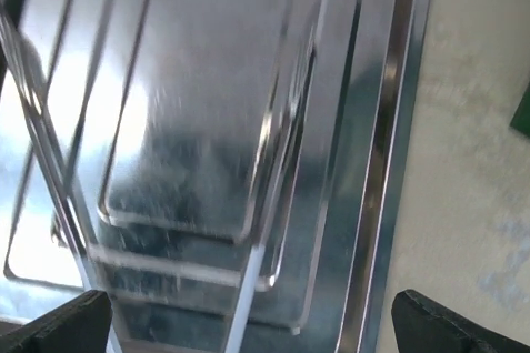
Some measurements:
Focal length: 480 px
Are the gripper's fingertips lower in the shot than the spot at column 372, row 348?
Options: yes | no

no

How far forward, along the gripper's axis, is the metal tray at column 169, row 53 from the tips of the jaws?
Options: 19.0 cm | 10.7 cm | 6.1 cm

19.0 cm

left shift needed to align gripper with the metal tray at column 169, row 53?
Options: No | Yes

Yes

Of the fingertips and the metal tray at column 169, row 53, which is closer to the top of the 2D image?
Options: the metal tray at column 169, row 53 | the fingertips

the metal tray at column 169, row 53

